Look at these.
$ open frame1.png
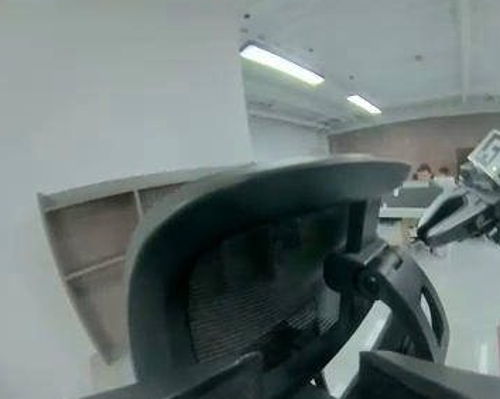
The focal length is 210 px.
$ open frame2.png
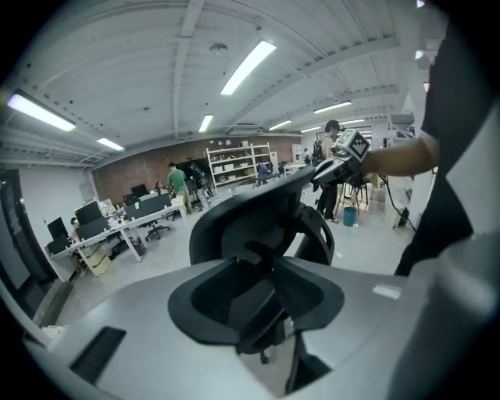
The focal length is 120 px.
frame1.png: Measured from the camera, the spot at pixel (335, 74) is 3.176 meters away.
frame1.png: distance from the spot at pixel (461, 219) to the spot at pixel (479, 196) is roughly 0.045 meters
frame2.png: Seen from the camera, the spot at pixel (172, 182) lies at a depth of 3.154 meters.
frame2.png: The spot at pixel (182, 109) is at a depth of 2.363 meters.
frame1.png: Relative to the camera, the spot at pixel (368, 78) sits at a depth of 3.191 meters.
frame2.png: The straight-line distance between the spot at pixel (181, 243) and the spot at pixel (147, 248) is 0.881 meters.
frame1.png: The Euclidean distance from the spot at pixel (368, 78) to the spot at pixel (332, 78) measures 0.616 meters.
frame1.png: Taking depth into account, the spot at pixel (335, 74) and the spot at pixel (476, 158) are 3.717 meters apart.
